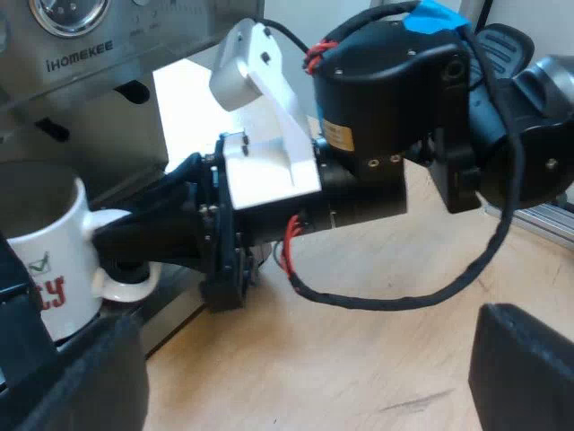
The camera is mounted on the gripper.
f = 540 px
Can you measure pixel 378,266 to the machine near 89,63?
I get 347 millimetres.

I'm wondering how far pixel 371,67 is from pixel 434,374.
288 millimetres

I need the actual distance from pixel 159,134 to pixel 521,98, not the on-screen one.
Around 327 millimetres, point to point.

